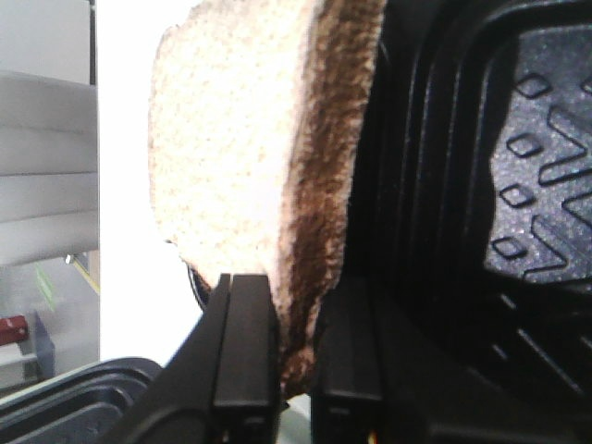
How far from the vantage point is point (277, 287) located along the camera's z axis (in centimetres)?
10.3

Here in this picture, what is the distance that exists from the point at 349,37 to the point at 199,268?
100 millimetres

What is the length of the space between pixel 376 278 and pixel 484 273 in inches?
1.24

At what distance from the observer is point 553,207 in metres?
0.10

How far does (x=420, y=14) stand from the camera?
0.376 feet

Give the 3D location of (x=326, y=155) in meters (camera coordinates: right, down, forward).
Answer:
(0.007, -0.010, 0.099)

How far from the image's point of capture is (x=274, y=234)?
0.10 m

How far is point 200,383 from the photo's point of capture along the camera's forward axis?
7.6cm

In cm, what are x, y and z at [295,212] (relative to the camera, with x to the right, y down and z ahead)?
(0.0, 0.2, 9.9)

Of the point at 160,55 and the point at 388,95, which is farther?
the point at 160,55

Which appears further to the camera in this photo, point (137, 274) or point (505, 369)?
point (137, 274)

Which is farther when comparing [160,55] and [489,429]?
[160,55]

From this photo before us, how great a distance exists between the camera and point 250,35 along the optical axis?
11.8 cm

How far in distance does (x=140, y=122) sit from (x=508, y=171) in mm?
361

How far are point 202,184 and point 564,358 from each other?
4.36 inches

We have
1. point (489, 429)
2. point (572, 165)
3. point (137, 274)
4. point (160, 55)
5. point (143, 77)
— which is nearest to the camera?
point (489, 429)

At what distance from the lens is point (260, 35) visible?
0.11 meters

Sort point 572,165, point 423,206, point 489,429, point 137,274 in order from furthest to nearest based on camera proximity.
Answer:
point 137,274, point 423,206, point 572,165, point 489,429

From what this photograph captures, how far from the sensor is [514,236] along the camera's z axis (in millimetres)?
106

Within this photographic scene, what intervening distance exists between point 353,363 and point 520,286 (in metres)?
0.05

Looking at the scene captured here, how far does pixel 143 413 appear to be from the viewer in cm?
7.0

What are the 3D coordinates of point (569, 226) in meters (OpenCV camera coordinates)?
(0.058, 0.005, 0.097)

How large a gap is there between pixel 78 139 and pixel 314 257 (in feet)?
4.44
